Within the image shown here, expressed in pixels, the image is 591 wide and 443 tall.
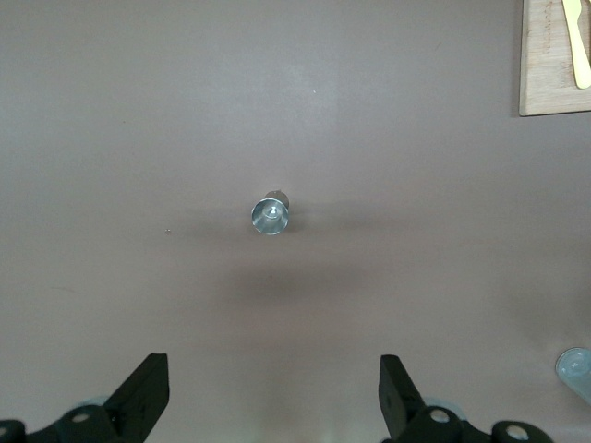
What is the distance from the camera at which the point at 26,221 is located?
0.577m

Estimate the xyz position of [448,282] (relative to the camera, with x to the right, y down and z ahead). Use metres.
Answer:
(0.253, 0.097, 0.603)

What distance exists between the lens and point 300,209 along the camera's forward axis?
576mm

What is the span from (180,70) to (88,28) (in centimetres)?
14.4

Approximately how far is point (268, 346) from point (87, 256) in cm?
34.1

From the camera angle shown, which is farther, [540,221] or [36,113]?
[540,221]

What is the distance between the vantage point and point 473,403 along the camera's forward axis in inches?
25.70

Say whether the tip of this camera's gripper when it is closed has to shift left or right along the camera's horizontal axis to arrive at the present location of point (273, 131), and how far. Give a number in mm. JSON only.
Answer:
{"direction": "left", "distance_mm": 28}

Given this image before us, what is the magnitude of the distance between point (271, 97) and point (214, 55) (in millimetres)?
102

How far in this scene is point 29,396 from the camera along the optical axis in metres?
0.644

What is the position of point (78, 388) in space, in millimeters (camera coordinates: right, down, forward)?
(-399, 295, 642)

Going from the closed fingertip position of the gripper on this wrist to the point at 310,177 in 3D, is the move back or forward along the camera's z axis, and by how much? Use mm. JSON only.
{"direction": "forward", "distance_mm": 401}

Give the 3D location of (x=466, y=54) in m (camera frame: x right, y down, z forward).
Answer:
(0.250, -0.254, 0.528)

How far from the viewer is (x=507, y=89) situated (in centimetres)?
53.9

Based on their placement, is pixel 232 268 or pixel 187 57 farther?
pixel 232 268

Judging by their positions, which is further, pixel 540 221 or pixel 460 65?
pixel 540 221

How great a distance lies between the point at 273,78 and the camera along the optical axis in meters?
0.534

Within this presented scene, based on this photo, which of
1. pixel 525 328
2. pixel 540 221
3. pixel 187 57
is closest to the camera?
pixel 187 57

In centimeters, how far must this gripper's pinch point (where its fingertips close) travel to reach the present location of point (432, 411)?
7.8

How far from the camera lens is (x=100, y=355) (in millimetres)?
628

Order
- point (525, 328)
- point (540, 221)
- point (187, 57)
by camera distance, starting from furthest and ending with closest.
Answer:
point (525, 328)
point (540, 221)
point (187, 57)

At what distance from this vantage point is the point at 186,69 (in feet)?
1.740

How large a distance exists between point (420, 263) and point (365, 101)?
277mm

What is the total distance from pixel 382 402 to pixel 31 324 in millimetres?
680

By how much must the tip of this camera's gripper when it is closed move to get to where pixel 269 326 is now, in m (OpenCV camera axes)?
(-0.041, 0.112, 0.454)

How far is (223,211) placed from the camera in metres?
0.576

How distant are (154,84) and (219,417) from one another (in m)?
0.585
